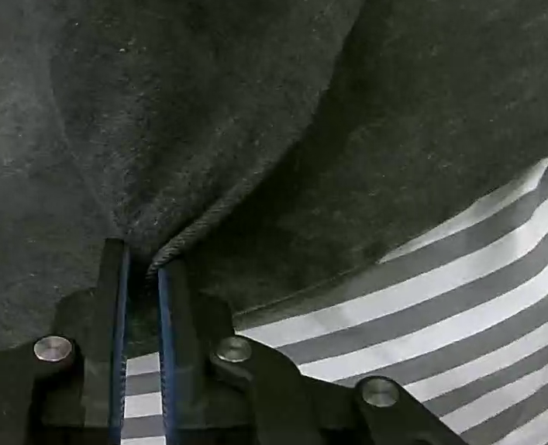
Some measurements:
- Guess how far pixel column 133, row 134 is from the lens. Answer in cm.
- The depth is 12.6 cm.
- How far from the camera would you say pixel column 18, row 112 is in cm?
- Around 15.7 cm.
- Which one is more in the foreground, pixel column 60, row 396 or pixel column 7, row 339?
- Pixel column 60, row 396 is closer.
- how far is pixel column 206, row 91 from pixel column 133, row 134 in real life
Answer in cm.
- 2.4 cm
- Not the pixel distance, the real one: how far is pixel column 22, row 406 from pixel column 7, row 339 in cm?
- roughly 11.8 cm
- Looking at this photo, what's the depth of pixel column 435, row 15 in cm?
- The camera is 13.5 cm from pixel column 435, row 15.
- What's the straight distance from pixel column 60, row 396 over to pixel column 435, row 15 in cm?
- Roughly 14.2 cm.
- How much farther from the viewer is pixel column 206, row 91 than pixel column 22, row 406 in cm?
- About 6.2 cm.
